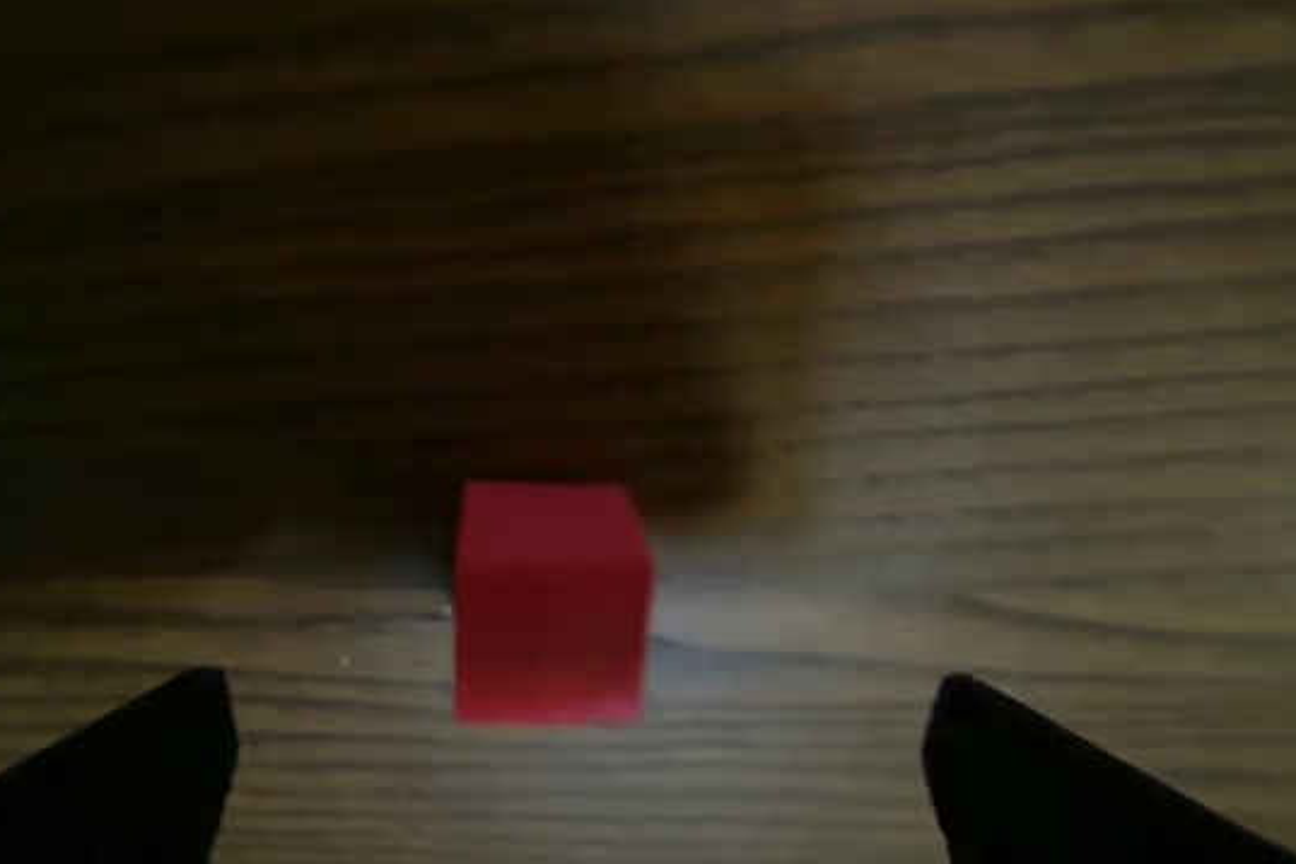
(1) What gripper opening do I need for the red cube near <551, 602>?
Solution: 2.5 cm
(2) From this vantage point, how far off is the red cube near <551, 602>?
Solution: 10.1 cm
